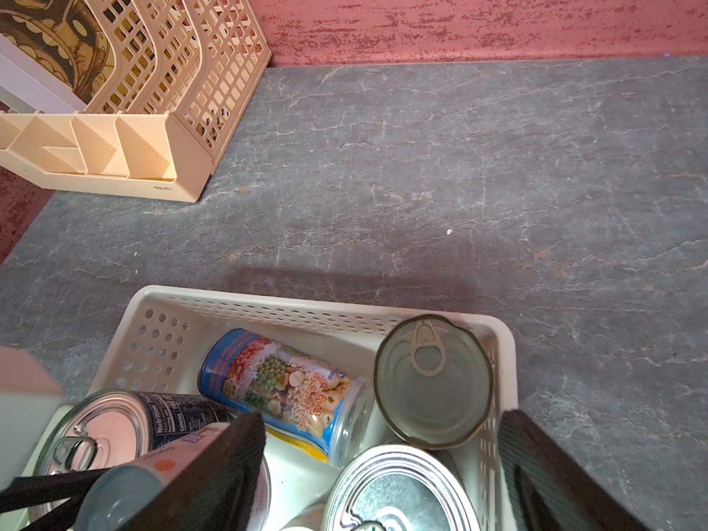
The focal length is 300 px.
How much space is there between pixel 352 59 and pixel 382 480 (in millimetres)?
579

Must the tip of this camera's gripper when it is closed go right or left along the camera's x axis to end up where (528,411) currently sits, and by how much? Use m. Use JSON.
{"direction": "right", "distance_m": 0.146}

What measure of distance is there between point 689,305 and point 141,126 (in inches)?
25.78

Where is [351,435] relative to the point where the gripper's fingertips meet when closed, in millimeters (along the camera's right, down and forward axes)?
(-9, 74, 138)

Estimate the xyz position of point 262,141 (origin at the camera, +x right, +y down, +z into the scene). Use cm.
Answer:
(-14.1, -18.1, 47.5)

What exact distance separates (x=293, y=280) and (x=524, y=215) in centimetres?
27.7

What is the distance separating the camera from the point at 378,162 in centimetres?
40.5

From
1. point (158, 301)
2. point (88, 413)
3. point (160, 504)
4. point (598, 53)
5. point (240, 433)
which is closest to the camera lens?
point (160, 504)

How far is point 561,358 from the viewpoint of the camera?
0.858 ft

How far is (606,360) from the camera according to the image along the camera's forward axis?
25.2 cm

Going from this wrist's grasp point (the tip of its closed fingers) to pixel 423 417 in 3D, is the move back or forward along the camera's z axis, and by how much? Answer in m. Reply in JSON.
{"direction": "forward", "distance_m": 0.082}

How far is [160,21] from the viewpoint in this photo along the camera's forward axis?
450 millimetres

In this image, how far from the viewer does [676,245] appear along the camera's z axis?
272 mm

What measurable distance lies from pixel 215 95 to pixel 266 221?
0.21 m

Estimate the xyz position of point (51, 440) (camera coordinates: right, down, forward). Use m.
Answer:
(-0.211, 0.115, 0.228)

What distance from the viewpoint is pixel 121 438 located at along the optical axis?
0.22 m

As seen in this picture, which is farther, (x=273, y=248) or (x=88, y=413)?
(x=273, y=248)

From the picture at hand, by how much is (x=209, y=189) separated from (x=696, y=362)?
1.917 feet

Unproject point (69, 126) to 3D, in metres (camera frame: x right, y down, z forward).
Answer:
(-0.420, -0.193, 0.473)

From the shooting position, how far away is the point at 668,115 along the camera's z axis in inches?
12.82

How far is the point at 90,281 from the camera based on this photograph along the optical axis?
441 millimetres

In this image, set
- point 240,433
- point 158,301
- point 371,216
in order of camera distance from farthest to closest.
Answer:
point 371,216
point 158,301
point 240,433

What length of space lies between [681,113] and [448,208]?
0.977 ft

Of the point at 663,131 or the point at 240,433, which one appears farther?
the point at 663,131

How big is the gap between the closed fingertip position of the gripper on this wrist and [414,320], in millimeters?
112

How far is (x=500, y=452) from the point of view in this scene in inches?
3.63

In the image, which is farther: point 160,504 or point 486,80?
point 486,80
